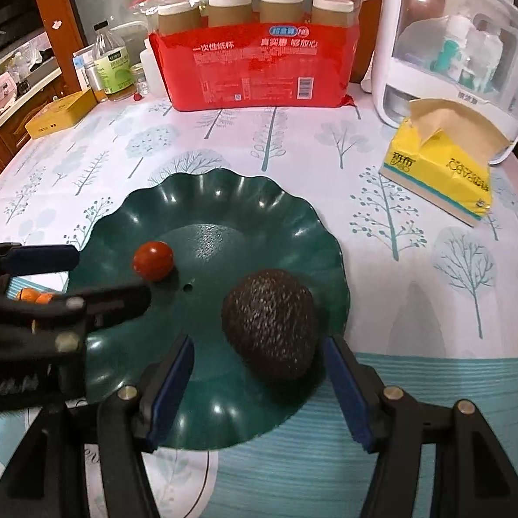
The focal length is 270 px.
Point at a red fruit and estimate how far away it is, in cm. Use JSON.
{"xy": [152, 262], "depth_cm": 20.1}
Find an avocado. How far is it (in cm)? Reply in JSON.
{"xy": [269, 315], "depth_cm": 15.1}
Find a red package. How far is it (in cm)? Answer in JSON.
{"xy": [254, 62], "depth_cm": 28.4}
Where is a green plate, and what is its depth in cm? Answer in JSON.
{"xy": [227, 226], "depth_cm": 24.2}
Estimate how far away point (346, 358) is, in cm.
9.2
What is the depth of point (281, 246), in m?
0.223
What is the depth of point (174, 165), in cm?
30.1
